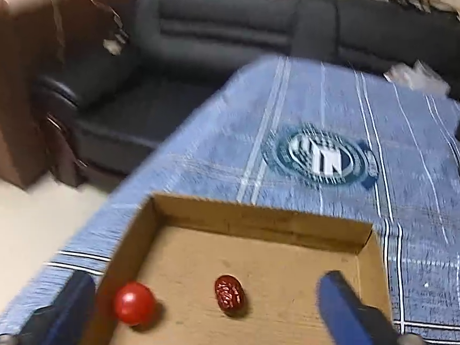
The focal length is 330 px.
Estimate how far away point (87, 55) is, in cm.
136.0
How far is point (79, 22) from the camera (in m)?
1.315
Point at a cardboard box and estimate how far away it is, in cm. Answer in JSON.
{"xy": [181, 243], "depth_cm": 29.1}
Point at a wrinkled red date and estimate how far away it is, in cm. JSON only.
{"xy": [228, 288], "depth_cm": 23.5}
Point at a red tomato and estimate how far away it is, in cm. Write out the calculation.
Pixel: (133, 301)
Opposite edges: (115, 294), (154, 314)
Span in the image = √((154 - 115)² + (314 - 294)²) = 44 px
Physical span ≈ 3.1 cm
Distance from the camera = focal length × physical span / span in the image = 330 × 3.1 / 44 = 23.2 cm
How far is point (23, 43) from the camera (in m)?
1.117
